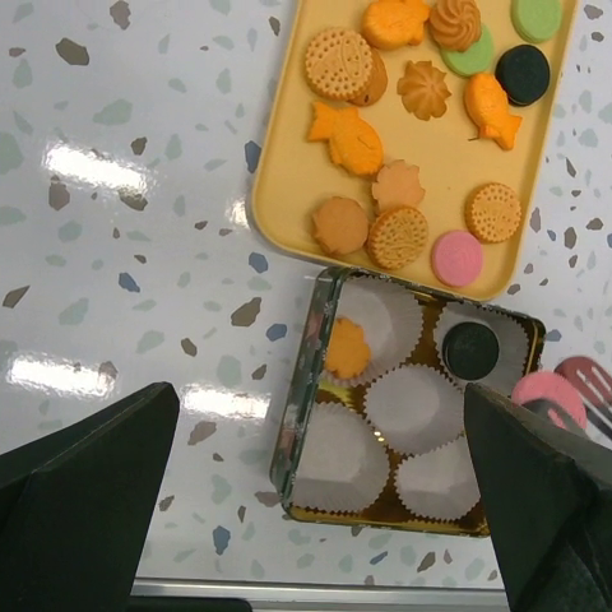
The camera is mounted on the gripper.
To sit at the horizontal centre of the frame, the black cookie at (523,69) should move left.
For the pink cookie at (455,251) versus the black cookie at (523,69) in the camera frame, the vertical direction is down.
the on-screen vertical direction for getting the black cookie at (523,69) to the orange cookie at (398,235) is down
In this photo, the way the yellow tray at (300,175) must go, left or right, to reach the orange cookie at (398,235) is right.
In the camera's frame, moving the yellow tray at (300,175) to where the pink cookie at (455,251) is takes 0.119 m right, 0.050 m down and 0.039 m forward.
